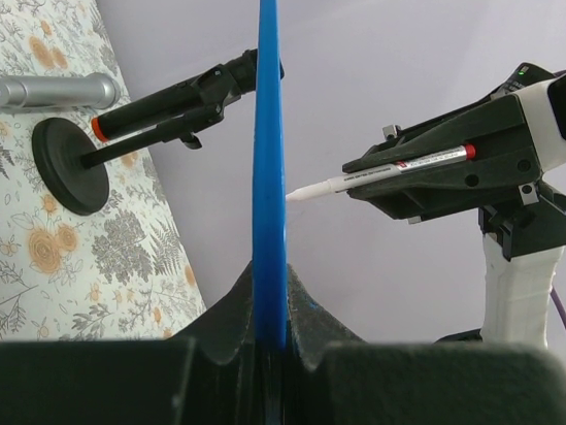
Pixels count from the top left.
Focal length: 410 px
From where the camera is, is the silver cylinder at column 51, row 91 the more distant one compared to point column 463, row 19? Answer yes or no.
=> no
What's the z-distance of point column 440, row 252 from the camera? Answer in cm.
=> about 78.7 cm
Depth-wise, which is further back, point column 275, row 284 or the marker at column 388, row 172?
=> the marker at column 388, row 172
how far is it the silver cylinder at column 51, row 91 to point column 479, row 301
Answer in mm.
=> about 792 mm
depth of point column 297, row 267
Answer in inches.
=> about 31.3 in
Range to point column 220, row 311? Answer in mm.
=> about 94 mm
